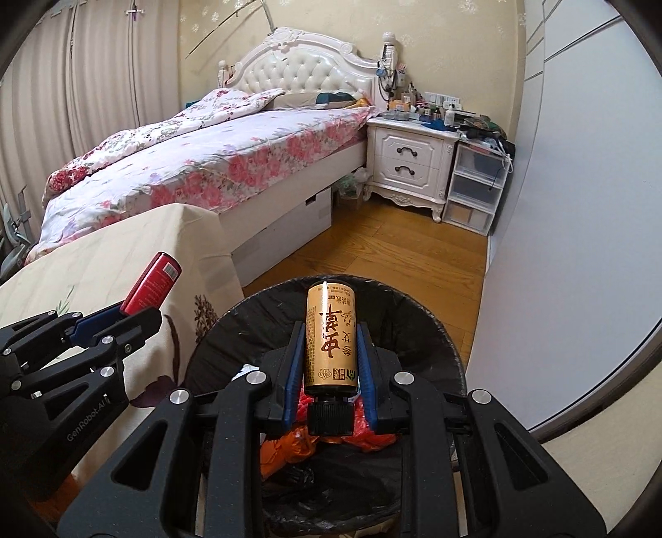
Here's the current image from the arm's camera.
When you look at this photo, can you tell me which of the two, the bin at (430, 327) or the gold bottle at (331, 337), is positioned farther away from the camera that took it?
The bin.
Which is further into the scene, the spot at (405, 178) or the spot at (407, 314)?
The spot at (405, 178).
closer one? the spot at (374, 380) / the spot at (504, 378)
The spot at (374, 380).
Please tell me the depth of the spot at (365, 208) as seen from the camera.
About 156.4 cm.
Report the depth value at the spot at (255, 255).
About 103.1 cm.
